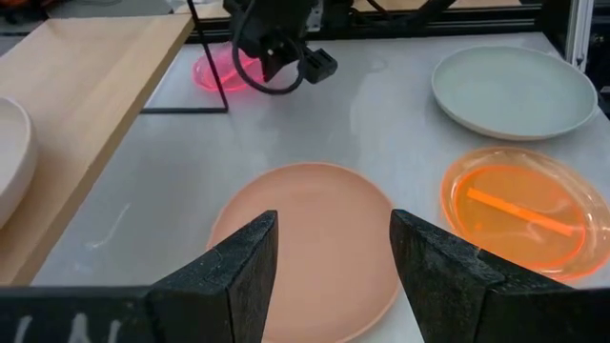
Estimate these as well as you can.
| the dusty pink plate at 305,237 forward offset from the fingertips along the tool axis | 20 cm. |
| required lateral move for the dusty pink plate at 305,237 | Left. |
